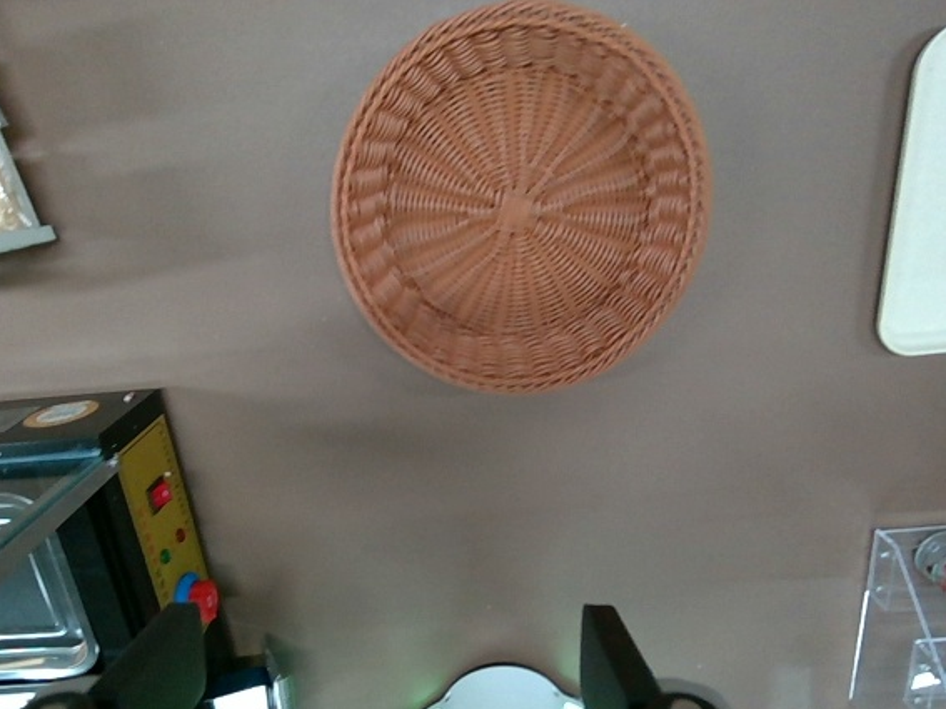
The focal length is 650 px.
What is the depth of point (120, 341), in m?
0.612
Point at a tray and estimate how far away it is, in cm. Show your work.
Position in the image: (928, 286)
Opposite edges: (925, 49), (925, 354)
Size in pixels = 354 − 49 = 305 px
Physical size ≈ 25.2 cm
Depth = focal length × physical size ÷ size in pixels = 650 × 25.2 ÷ 305 = 53.7 cm
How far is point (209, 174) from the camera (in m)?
0.554
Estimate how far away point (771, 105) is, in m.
0.520
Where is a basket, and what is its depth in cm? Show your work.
Position in the image: (524, 177)
Opposite edges: (355, 113), (688, 280)
Size in pixels = √((688 − 355)² + (280 − 113)²) = 373 px
Physical size ≈ 28.8 cm
Depth = focal length × physical size ÷ size in pixels = 650 × 28.8 ÷ 373 = 50.2 cm
